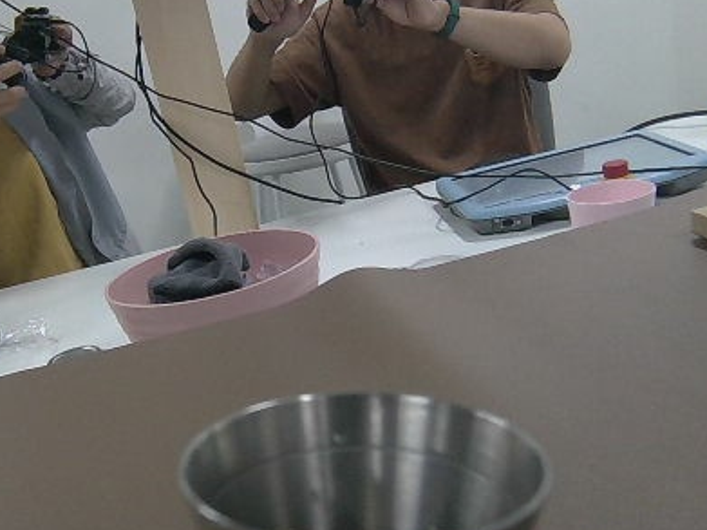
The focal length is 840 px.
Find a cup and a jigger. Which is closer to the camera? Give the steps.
Cup: pixel (612, 198), depth: about 77.4 cm
Jigger: pixel (367, 518), depth: about 22.1 cm
Comparison: 22.1 < 77.4
Closer: jigger
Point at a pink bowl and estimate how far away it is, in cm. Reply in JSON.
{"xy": [141, 319], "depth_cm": 68.2}
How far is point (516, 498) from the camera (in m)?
0.199
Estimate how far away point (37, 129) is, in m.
1.472
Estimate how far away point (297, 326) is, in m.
0.548
